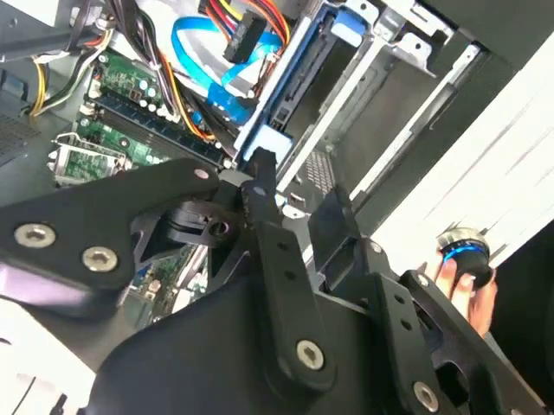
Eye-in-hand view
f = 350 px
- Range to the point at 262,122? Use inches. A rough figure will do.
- 8 inches.
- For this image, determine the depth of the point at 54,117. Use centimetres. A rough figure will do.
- 36 centimetres.
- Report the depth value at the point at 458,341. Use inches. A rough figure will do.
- 4 inches.
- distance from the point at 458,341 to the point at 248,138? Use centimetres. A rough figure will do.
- 16 centimetres.
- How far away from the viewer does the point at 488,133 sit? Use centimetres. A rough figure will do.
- 37 centimetres.
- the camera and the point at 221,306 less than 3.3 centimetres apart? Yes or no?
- No.
